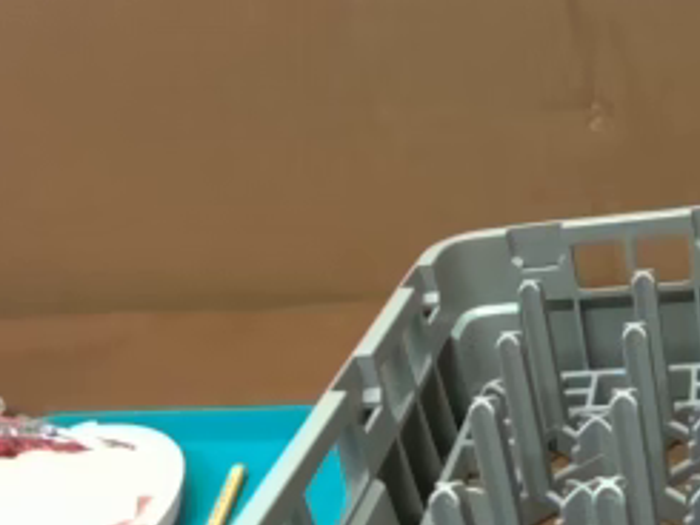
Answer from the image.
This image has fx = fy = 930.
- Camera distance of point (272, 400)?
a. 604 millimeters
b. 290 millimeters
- a
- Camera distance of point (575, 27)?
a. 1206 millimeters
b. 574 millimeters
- b
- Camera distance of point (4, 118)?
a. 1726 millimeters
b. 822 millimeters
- b
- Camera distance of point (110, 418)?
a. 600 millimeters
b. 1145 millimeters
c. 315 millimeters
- a
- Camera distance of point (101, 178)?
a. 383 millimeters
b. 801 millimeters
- b
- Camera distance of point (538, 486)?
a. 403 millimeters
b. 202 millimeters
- a
